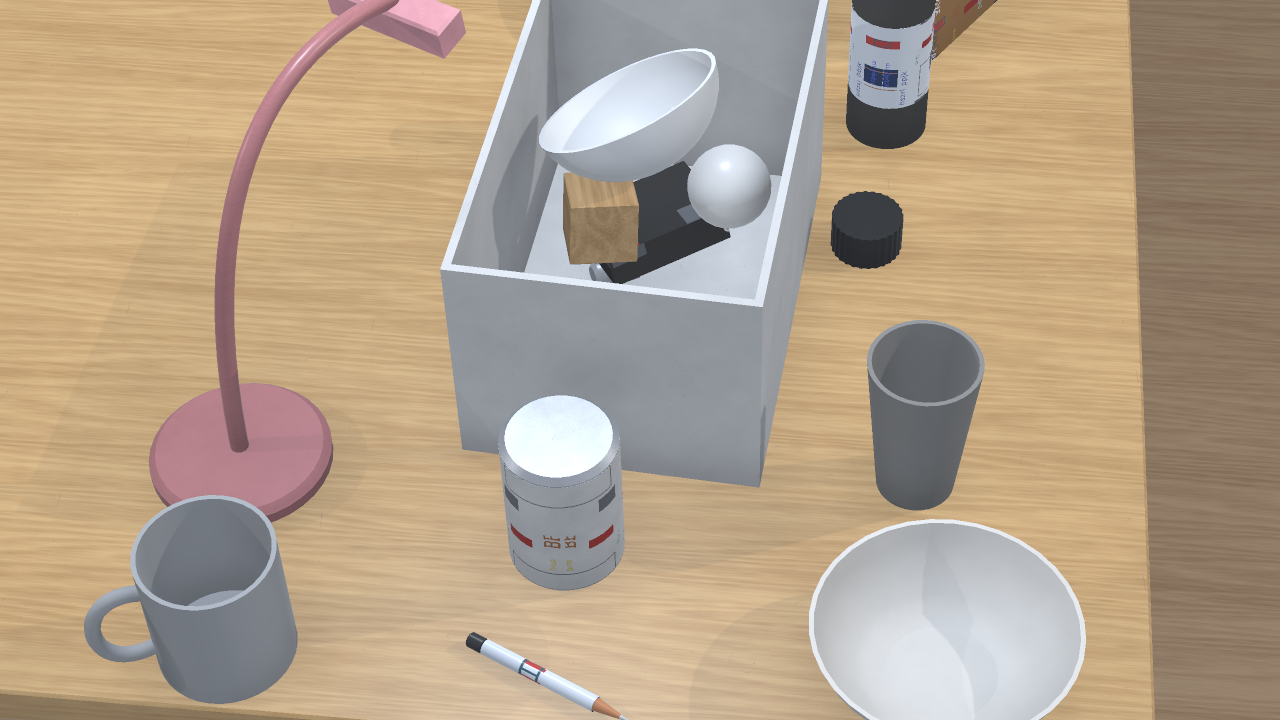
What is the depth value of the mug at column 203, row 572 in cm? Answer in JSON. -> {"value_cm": 149}
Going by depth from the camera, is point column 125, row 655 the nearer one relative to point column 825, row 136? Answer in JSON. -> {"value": true}
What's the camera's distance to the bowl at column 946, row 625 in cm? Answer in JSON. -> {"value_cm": 147}
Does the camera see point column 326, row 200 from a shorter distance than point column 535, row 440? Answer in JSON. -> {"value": false}
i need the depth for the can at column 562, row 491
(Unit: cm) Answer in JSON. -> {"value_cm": 143}
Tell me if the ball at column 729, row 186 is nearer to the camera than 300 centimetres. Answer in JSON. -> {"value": true}
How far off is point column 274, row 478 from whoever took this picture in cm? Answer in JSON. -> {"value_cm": 155}
